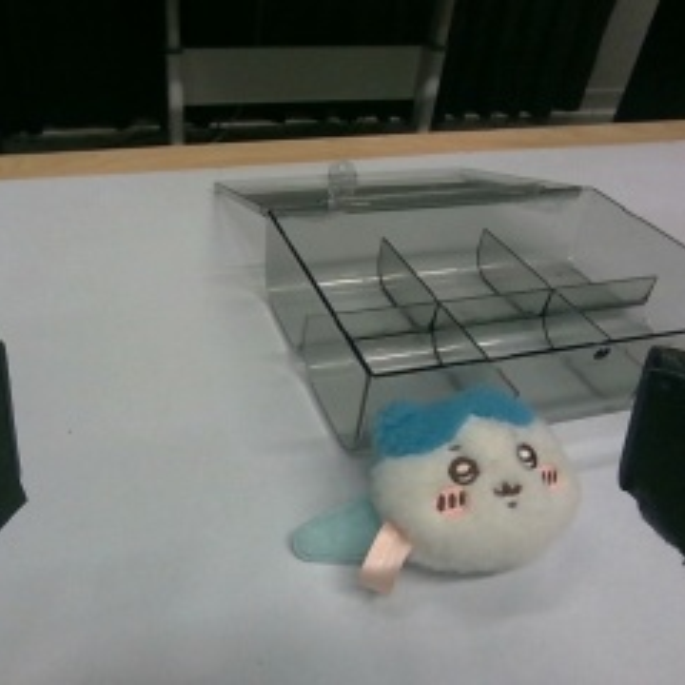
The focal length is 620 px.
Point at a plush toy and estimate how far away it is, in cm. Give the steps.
Position in the image: (472, 503)
Edge pixels: (415, 405), (446, 571)
Size in the image = √((446 − 415)² + (571 − 405)²) = 169 px
Real size ≈ 5.0 cm
Depth = focal length × real size / size in the image = 620 × 5.0 / 169 = 18.3 cm
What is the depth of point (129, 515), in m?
0.21
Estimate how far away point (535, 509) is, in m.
0.18
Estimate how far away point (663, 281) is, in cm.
29.2
